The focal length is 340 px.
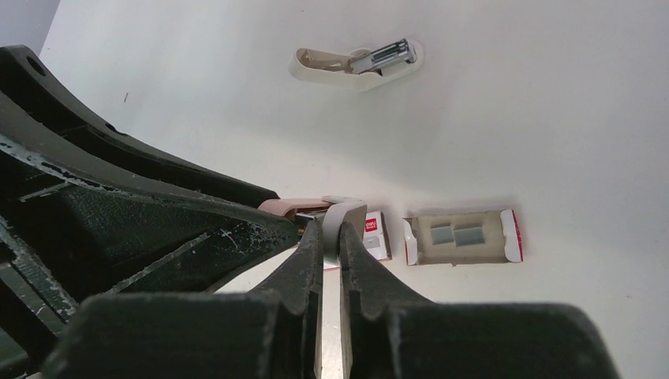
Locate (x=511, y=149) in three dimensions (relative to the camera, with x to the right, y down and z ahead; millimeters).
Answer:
(130, -30, 252)

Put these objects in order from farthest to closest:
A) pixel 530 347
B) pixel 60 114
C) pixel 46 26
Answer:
pixel 46 26, pixel 60 114, pixel 530 347

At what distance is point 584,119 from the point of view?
9.38 inches

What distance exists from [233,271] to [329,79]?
7.48 inches

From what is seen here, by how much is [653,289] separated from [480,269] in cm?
9.9

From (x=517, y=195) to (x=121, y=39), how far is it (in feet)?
1.667

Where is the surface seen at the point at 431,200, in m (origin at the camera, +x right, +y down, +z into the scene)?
(0.074, 0.008, 0.267)

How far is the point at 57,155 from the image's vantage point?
95 mm

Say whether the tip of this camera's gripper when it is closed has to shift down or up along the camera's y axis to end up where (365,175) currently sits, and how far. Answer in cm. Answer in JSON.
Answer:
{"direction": "up", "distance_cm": 2.9}

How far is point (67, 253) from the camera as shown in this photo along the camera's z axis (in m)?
0.107

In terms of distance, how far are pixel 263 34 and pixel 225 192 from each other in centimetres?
26.6

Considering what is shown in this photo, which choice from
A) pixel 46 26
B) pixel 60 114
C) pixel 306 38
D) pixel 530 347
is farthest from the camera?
pixel 46 26

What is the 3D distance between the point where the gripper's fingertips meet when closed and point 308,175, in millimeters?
166

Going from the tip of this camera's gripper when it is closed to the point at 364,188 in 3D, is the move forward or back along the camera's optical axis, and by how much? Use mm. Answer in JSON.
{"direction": "forward", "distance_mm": 139}

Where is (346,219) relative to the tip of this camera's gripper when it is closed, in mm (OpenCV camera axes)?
(6, -4, 2)

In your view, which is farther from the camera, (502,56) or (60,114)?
(502,56)

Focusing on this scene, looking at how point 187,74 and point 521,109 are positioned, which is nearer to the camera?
point 521,109

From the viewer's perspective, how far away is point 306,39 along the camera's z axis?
337 mm

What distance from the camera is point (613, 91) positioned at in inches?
9.24

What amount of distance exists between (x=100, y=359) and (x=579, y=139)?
28.7 cm

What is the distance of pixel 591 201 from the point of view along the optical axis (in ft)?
0.749

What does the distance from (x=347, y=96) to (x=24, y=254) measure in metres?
0.258

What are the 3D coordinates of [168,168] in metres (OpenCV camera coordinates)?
(-0.071, -0.009, 0.141)

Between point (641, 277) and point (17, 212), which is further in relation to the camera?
point (641, 277)

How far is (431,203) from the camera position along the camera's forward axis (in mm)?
267

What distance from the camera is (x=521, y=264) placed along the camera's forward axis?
0.237 metres

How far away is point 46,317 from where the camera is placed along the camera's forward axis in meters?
0.102
